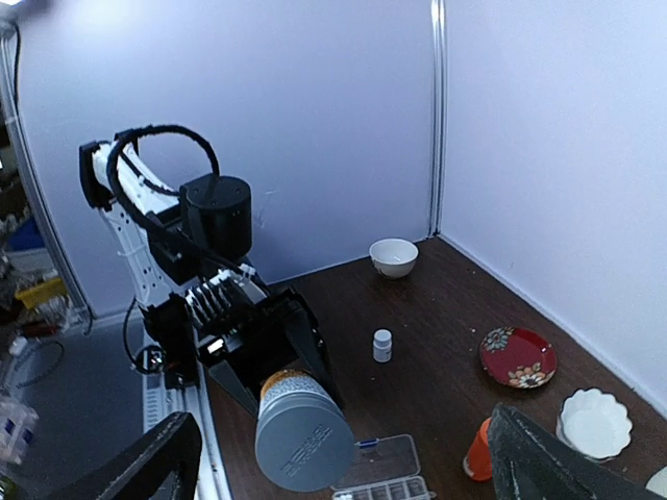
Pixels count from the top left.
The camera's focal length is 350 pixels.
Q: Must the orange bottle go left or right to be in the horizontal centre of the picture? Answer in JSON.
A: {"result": "left"}
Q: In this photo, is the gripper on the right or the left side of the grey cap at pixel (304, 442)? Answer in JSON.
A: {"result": "right"}
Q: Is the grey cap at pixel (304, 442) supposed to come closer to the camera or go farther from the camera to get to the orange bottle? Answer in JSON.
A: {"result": "farther"}
